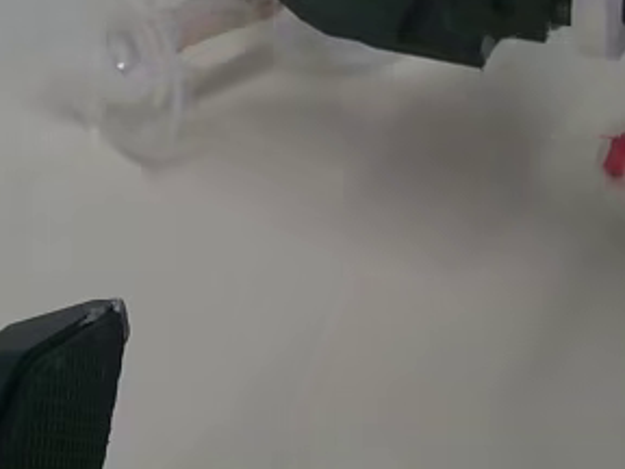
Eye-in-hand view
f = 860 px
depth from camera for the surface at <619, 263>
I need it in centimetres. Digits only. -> 26.8
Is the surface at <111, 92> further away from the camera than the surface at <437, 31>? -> Yes.
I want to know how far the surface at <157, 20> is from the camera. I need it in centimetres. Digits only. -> 31.0
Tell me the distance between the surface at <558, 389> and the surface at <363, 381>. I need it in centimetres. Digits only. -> 5.3
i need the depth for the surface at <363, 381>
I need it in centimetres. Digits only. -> 22.4
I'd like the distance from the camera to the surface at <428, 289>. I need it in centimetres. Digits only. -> 25.3
